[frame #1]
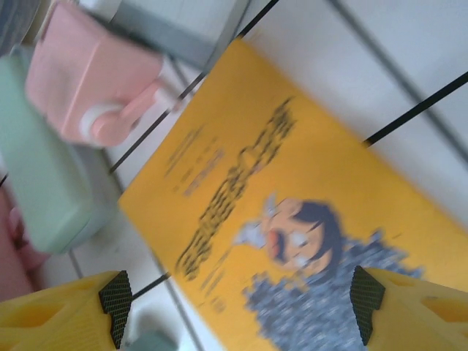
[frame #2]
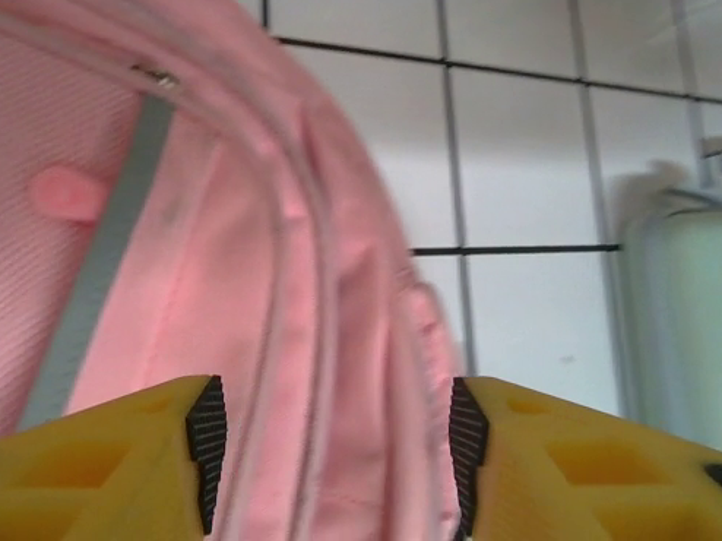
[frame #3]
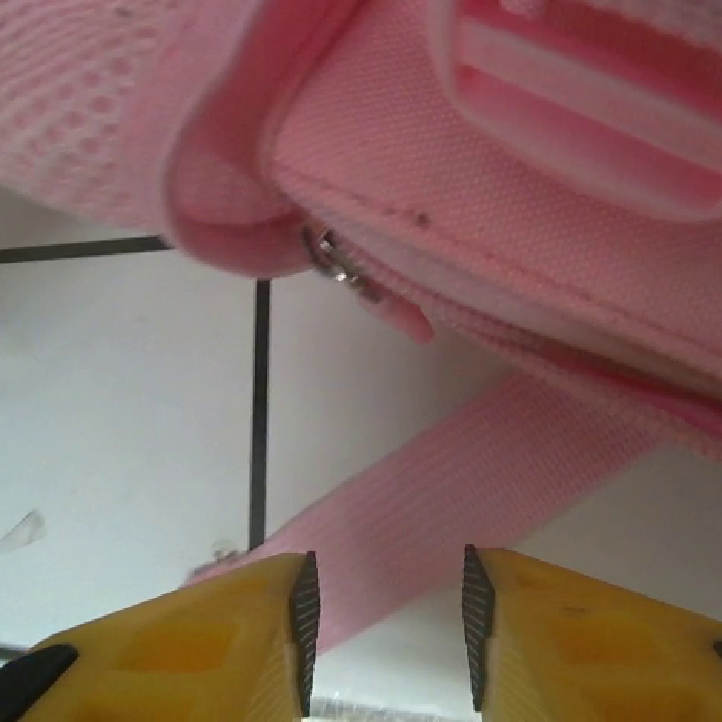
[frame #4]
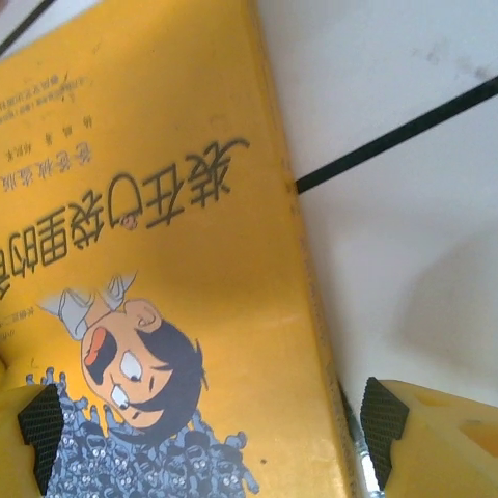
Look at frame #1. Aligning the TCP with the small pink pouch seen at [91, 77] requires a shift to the left.
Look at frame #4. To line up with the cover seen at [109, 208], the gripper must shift left.
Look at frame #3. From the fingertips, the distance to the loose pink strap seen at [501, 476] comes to 3.2 centimetres.
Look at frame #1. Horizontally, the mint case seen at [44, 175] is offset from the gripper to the left.
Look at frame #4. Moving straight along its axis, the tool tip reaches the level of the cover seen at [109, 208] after 5.1 centimetres.
